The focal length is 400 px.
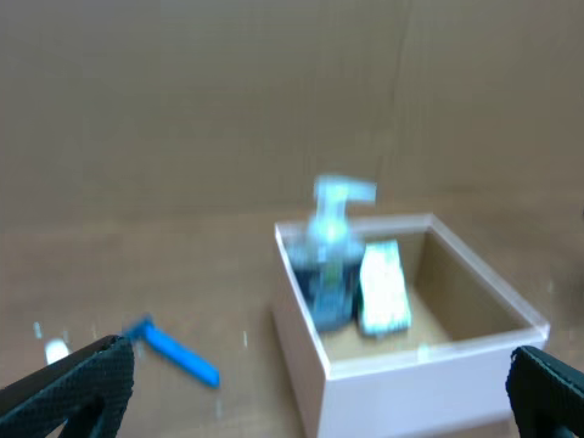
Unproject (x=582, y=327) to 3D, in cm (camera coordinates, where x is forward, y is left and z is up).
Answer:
(44.5, -34.6, -13.0)

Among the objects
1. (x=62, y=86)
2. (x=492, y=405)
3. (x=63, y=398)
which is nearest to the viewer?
(x=63, y=398)

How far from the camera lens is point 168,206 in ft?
2.066

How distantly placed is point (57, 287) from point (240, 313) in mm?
217

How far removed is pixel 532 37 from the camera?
658 mm

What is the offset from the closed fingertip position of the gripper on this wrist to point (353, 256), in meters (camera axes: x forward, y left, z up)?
(0.286, -0.054, -0.002)

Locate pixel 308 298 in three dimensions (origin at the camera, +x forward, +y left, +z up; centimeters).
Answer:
(39.2, -1.7, -7.9)

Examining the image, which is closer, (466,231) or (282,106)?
(282,106)

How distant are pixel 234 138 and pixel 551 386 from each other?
22.43 inches

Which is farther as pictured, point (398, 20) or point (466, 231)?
point (466, 231)

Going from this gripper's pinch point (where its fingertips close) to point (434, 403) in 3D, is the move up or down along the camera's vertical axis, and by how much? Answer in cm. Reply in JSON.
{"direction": "down", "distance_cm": 11.0}

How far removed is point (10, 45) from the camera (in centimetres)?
47.9

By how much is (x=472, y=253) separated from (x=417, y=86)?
0.943ft

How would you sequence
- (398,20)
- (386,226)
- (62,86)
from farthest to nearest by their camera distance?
1. (398,20)
2. (62,86)
3. (386,226)

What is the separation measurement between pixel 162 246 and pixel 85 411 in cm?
49.9

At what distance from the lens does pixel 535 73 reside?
69.8 centimetres

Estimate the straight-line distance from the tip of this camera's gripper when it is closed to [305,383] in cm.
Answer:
24.0

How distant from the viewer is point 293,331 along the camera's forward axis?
0.352 metres

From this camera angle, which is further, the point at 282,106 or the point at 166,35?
the point at 282,106

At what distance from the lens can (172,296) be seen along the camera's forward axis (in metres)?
0.470

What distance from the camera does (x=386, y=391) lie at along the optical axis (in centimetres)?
27.2

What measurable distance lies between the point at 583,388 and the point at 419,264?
16.82 inches

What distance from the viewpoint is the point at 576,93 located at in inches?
29.36

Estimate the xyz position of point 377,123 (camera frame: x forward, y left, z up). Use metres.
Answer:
(0.659, -0.145, 0.161)

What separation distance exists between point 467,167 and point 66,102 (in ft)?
2.234

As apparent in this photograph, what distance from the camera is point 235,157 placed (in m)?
0.620

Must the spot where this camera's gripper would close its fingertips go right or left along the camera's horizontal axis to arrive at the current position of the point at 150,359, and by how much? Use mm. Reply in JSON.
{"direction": "left", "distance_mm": 141}
